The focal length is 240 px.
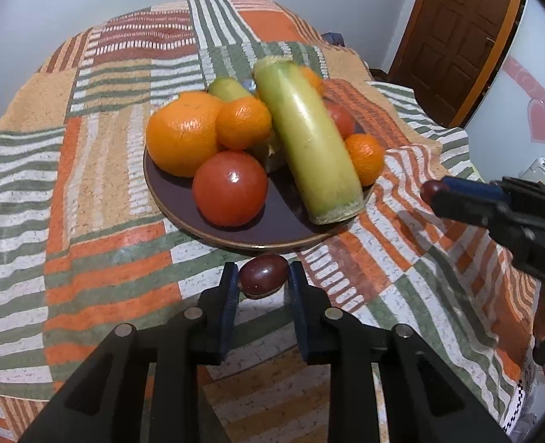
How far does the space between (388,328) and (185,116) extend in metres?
0.180

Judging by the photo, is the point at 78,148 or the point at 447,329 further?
the point at 78,148

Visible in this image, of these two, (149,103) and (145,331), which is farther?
(149,103)

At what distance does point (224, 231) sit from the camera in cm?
13.9

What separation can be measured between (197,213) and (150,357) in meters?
0.099

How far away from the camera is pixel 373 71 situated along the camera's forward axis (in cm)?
168.7

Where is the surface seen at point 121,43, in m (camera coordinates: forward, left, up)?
(0.231, 0.240, 0.280)

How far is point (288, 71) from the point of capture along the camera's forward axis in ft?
0.407

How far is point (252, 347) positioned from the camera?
110 millimetres

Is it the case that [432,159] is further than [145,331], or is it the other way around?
[432,159]

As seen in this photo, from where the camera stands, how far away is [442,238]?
0.509 ft

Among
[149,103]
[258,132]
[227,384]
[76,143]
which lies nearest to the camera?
[227,384]

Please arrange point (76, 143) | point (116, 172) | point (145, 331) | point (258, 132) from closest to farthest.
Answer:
1. point (145, 331)
2. point (258, 132)
3. point (116, 172)
4. point (76, 143)

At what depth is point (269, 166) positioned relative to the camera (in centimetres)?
16.7

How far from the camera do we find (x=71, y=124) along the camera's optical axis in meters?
0.188

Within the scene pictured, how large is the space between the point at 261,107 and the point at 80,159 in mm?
197

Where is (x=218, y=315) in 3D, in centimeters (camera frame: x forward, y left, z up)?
(8.1, 2.0, -3.5)

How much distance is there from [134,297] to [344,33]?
6.149 ft

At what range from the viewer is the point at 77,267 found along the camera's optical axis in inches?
4.73

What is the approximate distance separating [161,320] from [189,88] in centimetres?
28.4

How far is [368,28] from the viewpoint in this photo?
1.227 meters

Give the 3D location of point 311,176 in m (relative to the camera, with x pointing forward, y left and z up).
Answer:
(0.127, -0.022, 0.025)

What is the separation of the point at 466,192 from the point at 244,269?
154 millimetres
